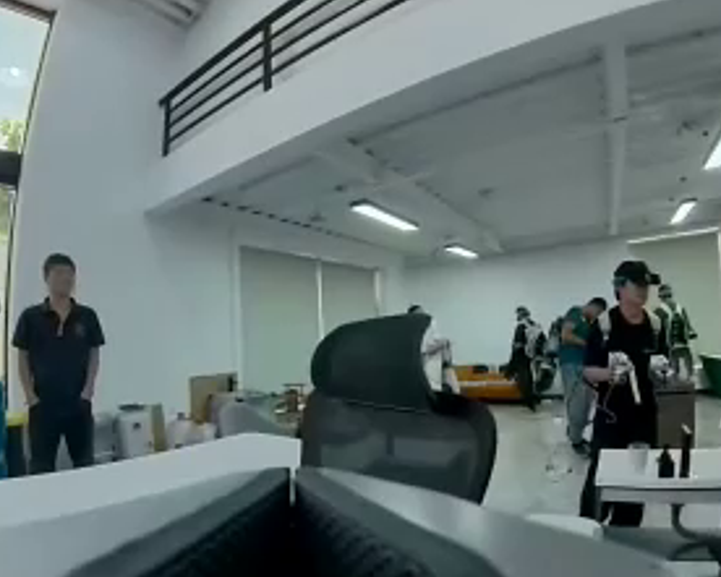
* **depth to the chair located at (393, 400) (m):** 0.7
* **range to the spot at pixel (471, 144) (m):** 3.1
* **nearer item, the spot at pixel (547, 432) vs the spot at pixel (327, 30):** spot at pixel (327, 30)
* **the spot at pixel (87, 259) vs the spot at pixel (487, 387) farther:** spot at pixel (487, 387)
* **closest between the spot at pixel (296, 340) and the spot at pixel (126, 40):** spot at pixel (126, 40)
